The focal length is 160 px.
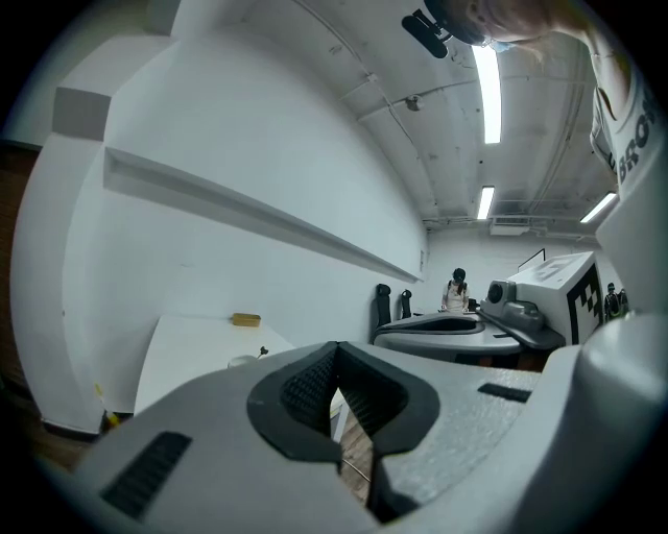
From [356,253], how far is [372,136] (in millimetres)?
1799

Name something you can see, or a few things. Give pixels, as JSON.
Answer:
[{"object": "cup", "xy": [241, 361]}]

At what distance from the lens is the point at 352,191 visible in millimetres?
1550

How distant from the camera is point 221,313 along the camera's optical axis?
82.5 centimetres

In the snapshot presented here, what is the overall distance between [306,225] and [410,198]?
305.5 cm

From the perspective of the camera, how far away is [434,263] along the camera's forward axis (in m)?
4.411

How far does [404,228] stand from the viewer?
2.801 m

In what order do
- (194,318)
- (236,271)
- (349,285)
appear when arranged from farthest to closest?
(349,285) > (236,271) > (194,318)

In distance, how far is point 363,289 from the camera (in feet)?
6.648

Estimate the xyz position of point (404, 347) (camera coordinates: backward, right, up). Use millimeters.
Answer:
(-93, 46, -55)

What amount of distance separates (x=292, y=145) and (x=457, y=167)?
3037mm

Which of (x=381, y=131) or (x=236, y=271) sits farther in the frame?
(x=381, y=131)

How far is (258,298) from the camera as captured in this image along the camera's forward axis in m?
1.011

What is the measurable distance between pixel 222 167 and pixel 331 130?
1172mm

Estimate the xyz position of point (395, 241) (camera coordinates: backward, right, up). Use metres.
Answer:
(-2.424, 0.957, 0.391)

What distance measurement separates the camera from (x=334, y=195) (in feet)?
4.415

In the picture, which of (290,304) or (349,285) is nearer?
(290,304)

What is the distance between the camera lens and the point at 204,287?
75.3 centimetres
